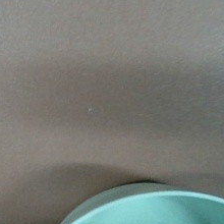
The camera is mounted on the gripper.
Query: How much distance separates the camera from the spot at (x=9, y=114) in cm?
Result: About 18.1 centimetres from the camera.
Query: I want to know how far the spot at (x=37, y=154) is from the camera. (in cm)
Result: 18.6 centimetres or so.
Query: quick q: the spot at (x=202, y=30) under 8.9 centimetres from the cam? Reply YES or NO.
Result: NO
